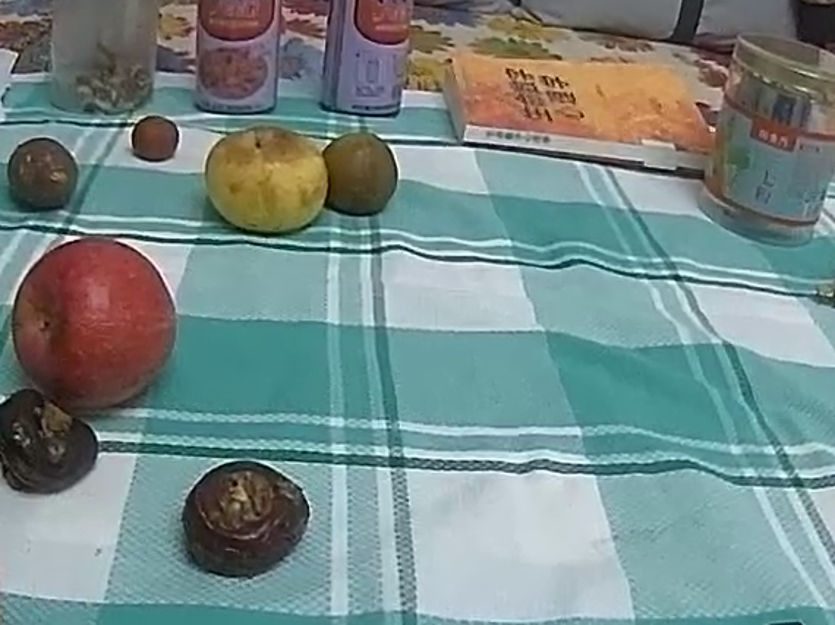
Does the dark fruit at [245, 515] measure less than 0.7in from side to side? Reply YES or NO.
NO

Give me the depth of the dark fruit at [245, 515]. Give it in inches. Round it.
about 11in

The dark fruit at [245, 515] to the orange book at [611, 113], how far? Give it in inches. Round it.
about 20in

